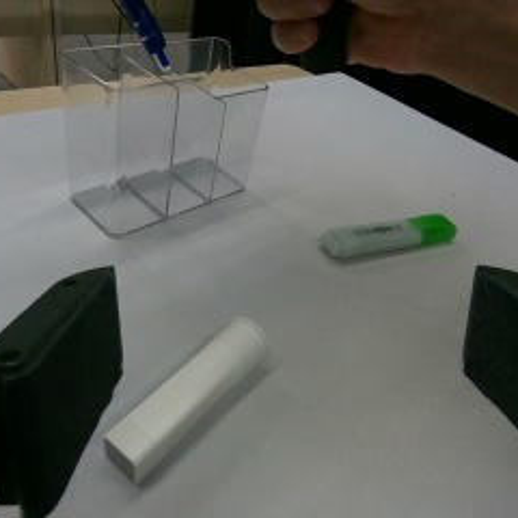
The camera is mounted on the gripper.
The white tube located at (193, 393) is roughly 2.3cm across.
Taking its longest dimension, the white tube located at (193, 393) measures about 8.9cm.
Of the pair the blue pen located at (147, 33) and the green-capped highlighter located at (387, 236), the one farther out is the green-capped highlighter.
